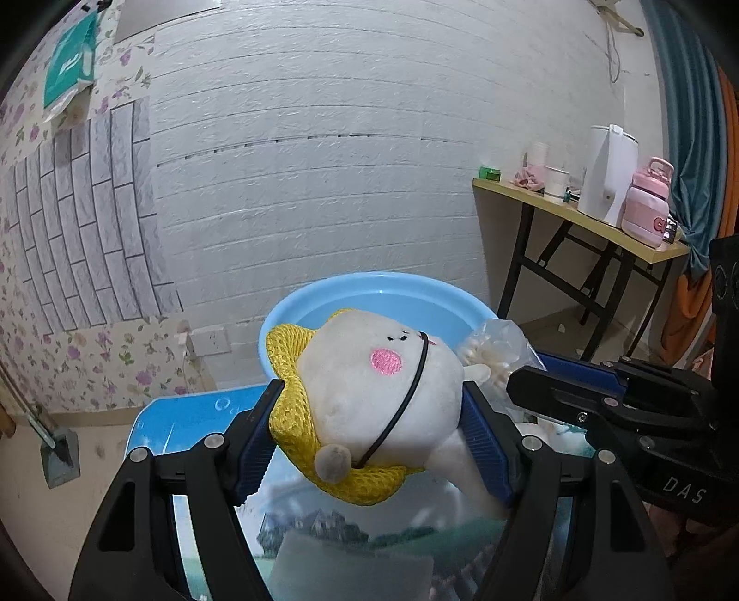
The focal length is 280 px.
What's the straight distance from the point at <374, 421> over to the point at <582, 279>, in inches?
65.8 in
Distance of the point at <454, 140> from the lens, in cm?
67.4 cm from the camera.
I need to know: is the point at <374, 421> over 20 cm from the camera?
Nope.
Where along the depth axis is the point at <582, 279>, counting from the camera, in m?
Close to 1.261 m.
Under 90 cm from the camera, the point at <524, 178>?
Yep.
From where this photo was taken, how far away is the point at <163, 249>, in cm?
Maybe 55.9 cm.
